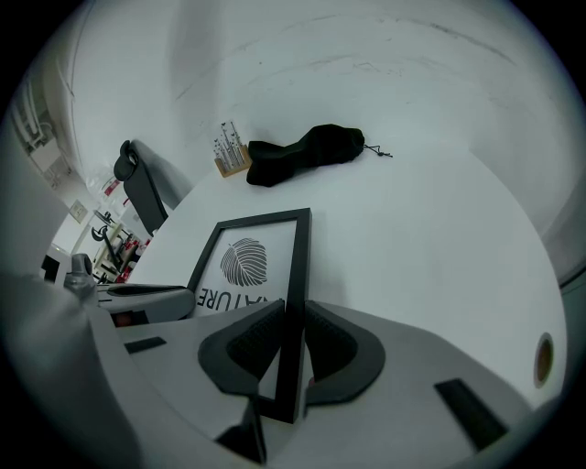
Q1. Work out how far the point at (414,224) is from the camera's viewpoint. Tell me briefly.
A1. 13.4 centimetres.

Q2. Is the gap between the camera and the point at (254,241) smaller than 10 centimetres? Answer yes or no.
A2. no

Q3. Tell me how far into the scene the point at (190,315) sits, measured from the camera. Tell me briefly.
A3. Roughly 12.9 centimetres.

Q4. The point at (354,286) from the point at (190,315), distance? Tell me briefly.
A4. About 18.7 centimetres.

